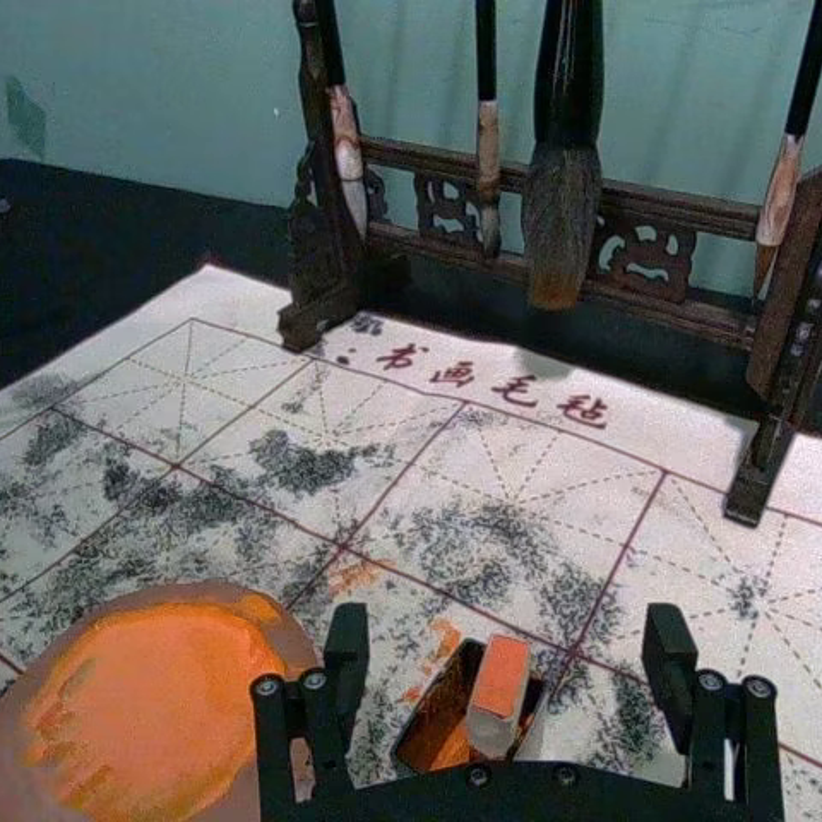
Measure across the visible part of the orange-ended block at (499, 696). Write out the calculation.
True span ≈ 1.2 cm
Opposite edges: (471, 692), (525, 701)
Span in pixels = √((525 - 471)² + (701 - 692)²) = 55 px
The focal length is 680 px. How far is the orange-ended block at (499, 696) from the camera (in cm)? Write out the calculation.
Distance from the camera = focal length × true span / span in pixels = 680 × 1.2 / 55 = 14.8 cm
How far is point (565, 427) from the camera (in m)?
0.313
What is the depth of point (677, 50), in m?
0.346
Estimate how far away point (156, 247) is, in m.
0.497
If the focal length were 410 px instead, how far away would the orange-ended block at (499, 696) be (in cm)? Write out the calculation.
Distance from the camera = focal length × true span / span in pixels = 410 × 1.2 / 55 = 8.9 cm
